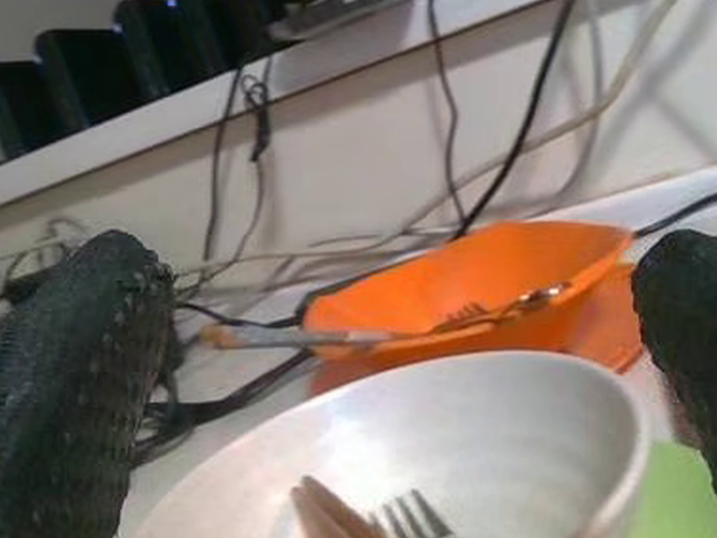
more distant: the spot at pixel [163, 186] or the spot at pixel [517, 390] = spot at pixel [163, 186]
more distant: the spot at pixel [536, 46] or the spot at pixel [203, 33] = spot at pixel [203, 33]
more distant: the spot at pixel [426, 233] or the spot at pixel [594, 227] = spot at pixel [426, 233]
the spot at pixel [111, 525] depth value (mm) = 83
the spot at pixel [163, 186] ↔ the spot at pixel [111, 525] distance (mm) = 695
